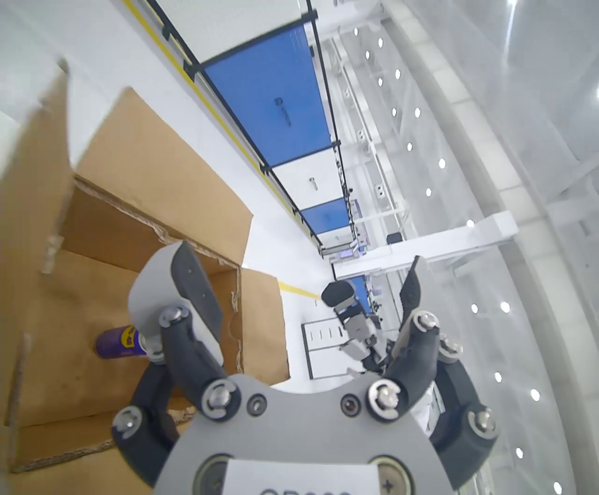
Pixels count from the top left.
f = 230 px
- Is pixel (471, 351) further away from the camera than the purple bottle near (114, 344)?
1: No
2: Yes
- 2: Yes
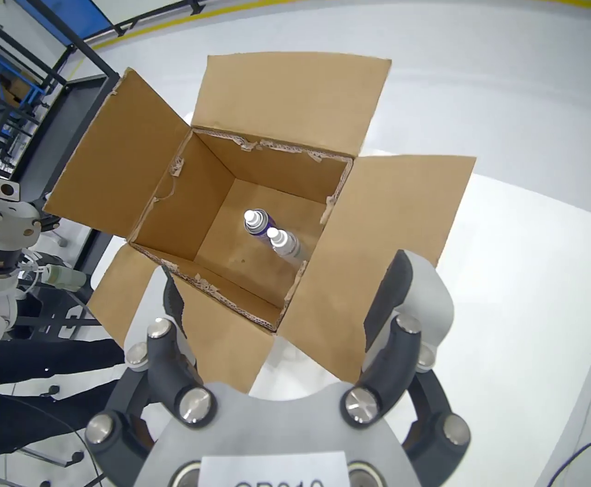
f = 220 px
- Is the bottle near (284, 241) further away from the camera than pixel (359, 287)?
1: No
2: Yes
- 2: Yes
